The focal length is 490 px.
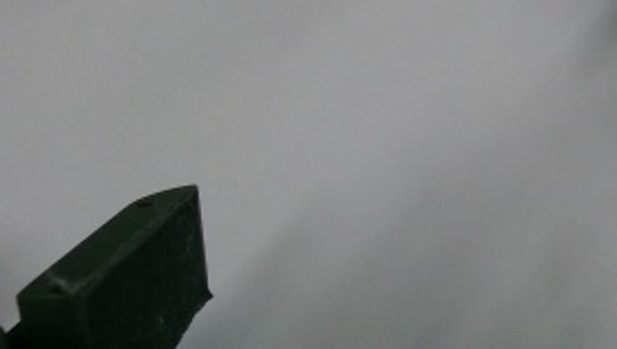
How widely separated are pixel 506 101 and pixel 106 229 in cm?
15.2

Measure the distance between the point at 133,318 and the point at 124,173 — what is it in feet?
0.452

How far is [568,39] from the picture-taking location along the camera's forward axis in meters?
0.191

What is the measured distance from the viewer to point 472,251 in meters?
0.151

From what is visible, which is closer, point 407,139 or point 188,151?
point 407,139

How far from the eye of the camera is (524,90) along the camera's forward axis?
0.182 m

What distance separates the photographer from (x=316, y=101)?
0.660ft

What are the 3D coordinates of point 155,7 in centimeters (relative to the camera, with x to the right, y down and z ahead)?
(-7.8, -8.6, 26.1)

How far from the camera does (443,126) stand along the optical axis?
0.593ft

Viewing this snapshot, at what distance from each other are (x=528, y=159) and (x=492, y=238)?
0.112 feet

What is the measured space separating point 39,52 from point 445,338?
23.8 cm

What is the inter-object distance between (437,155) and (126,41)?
166 mm

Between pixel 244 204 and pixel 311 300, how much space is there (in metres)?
0.046

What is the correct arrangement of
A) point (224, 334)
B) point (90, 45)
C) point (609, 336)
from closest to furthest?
point (609, 336) < point (224, 334) < point (90, 45)

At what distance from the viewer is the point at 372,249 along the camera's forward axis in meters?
0.160

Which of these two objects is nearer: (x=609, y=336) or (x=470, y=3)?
(x=609, y=336)

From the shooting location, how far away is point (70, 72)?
0.804ft

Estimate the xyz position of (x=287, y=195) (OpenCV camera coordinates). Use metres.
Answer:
(-0.007, 0.008, 0.179)

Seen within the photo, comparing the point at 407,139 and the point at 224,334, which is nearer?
the point at 224,334

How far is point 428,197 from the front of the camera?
16.5 centimetres

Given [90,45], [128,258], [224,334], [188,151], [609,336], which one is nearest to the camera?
[128,258]

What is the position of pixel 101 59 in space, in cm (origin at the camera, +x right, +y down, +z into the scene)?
(-9.8, -5.5, 24.6)

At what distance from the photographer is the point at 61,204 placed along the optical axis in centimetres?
20.0
